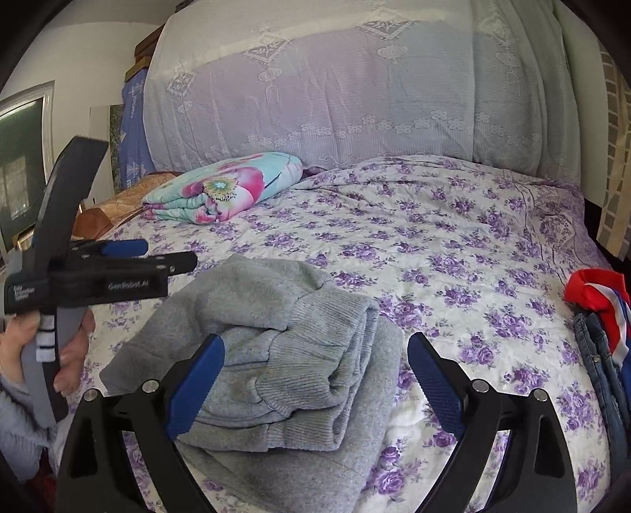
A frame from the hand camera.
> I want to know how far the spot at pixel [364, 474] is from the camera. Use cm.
10.7 cm
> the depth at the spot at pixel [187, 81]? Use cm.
71.8 cm
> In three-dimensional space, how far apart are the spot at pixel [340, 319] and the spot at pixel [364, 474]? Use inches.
4.2 in
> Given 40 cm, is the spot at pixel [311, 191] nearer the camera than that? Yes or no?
No
